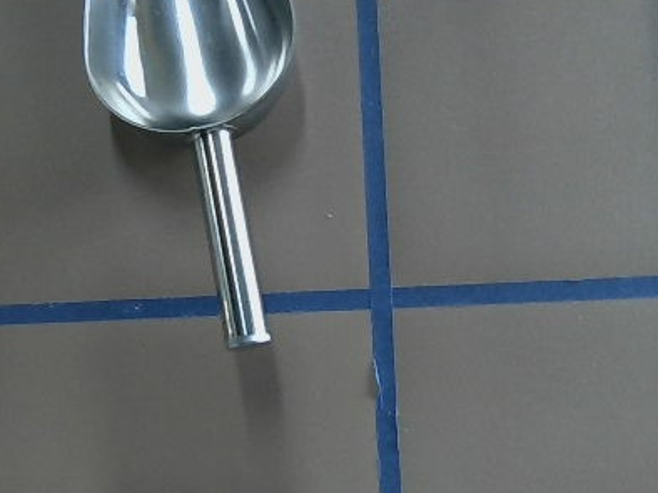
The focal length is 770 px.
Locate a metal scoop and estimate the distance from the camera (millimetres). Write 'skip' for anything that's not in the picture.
[194, 64], 352mm
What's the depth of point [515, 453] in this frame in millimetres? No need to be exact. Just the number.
361
